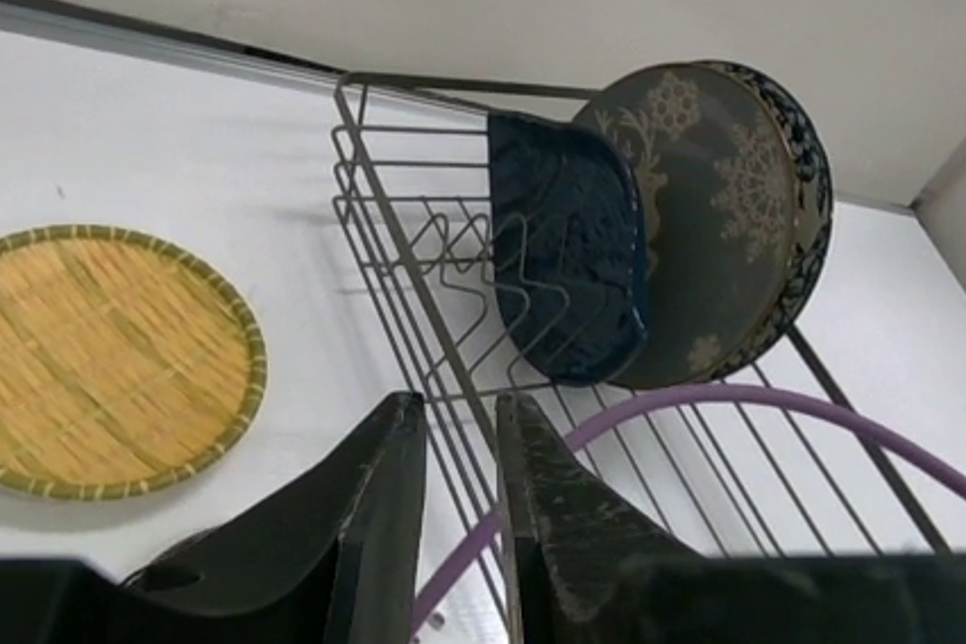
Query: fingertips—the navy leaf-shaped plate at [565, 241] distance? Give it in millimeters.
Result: The navy leaf-shaped plate at [565, 241] is 425 mm away.
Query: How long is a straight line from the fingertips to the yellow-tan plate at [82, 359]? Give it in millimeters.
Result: Around 386 mm to the yellow-tan plate at [82, 359].
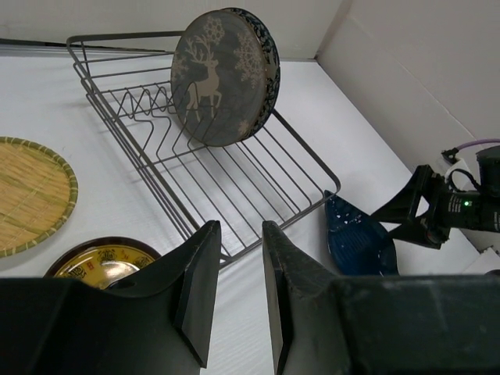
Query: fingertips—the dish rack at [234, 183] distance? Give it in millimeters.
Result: The dish rack at [234, 183] is 396 mm away.
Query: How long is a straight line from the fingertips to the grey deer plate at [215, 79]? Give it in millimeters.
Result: Around 410 mm to the grey deer plate at [215, 79].
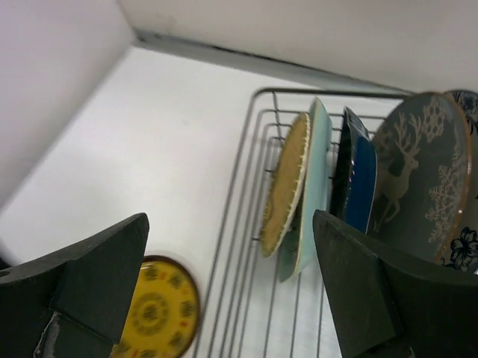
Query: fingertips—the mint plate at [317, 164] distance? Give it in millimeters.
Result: The mint plate at [317, 164] is 179 mm away.
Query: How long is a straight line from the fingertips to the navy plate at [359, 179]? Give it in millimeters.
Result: Around 189 mm to the navy plate at [359, 179].
